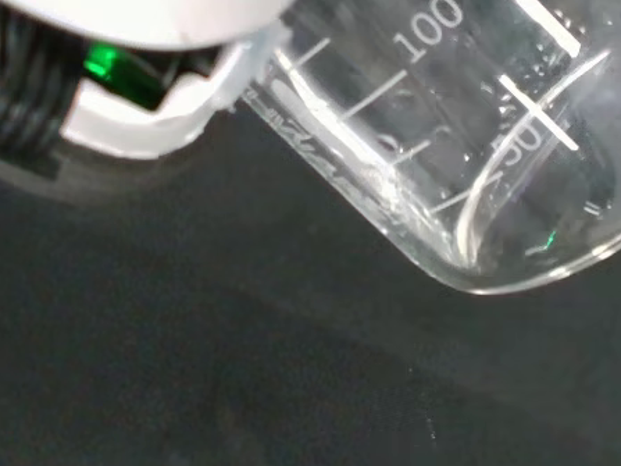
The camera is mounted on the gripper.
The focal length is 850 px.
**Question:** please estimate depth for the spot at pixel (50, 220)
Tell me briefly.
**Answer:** Roughly 245 millimeters.

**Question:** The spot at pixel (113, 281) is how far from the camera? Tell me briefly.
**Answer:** I'd say 244 millimeters.

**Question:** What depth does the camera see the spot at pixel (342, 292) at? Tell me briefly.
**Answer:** 261 millimeters from the camera.

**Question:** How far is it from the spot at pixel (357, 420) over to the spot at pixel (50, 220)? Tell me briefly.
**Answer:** Around 107 millimeters, point to point.

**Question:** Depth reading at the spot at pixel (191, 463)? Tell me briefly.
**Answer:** Roughly 236 millimeters from the viewpoint.

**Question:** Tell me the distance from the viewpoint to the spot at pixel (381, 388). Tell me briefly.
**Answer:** Approximately 256 millimeters.

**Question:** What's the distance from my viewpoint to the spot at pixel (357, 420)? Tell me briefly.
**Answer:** About 251 millimeters.

